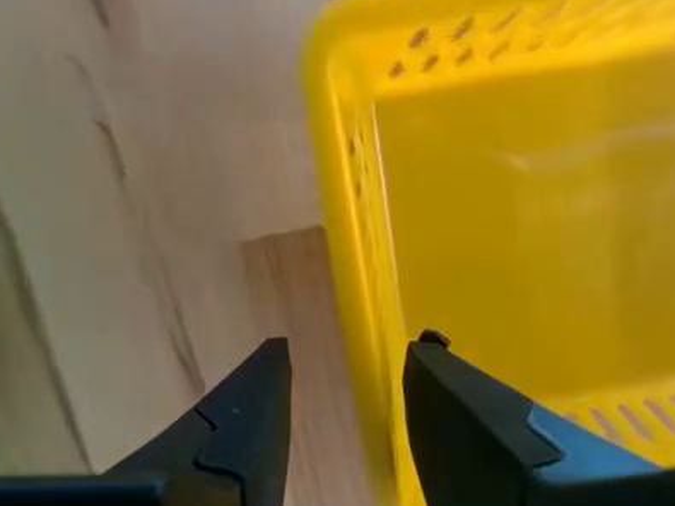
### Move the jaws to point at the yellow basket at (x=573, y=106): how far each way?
right by 5.6 centimeters, then up by 4.5 centimeters

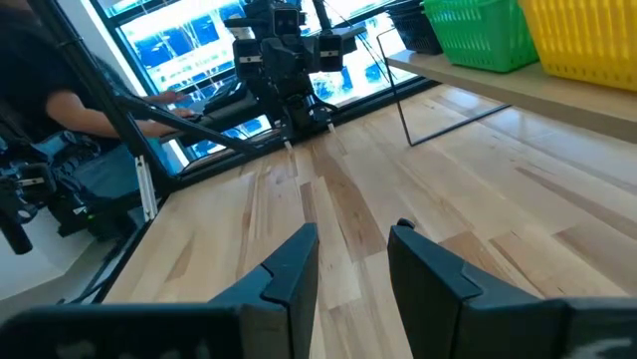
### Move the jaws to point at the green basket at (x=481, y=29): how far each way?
right by 11.0 centimeters, then up by 7.8 centimeters

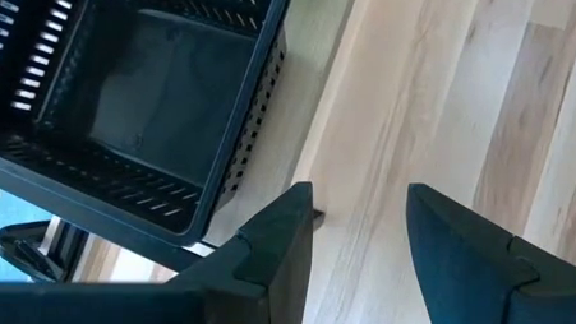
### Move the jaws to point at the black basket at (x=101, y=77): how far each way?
left by 14.2 centimeters, then up by 0.4 centimeters

